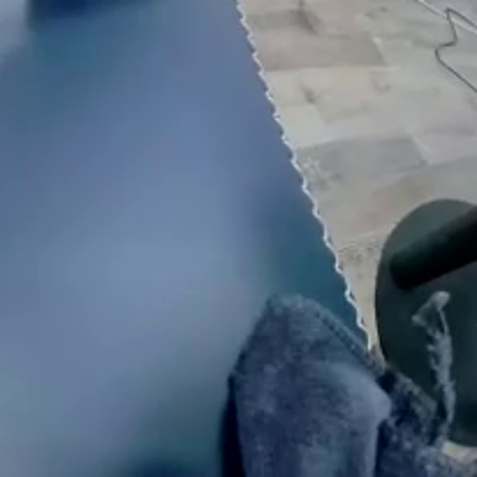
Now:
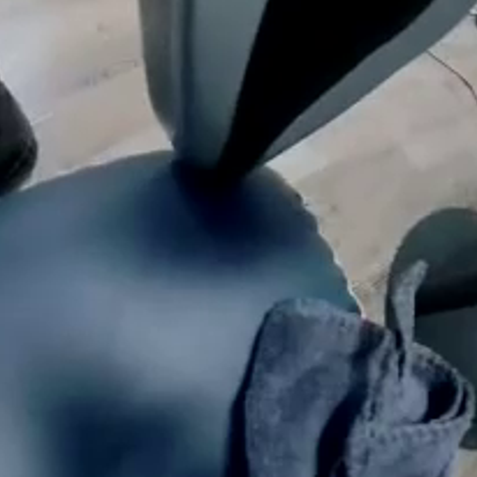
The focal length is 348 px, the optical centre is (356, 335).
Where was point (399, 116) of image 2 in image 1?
[414, 116]
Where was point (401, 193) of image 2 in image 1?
[408, 177]
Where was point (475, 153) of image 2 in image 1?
out of view
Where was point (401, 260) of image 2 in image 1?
[400, 234]
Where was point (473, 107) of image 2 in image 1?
out of view
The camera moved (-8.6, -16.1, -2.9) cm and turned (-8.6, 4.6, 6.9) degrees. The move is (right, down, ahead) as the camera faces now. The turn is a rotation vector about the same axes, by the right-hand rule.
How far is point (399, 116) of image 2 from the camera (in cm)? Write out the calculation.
Same point in image 1: (414, 116)
Lens distortion: too large to triangulate
Depth ≈ 71.9 cm
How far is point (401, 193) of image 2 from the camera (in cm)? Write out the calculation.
Same point in image 1: (408, 177)
Lens distortion: too large to triangulate
Depth ≈ 69.7 cm
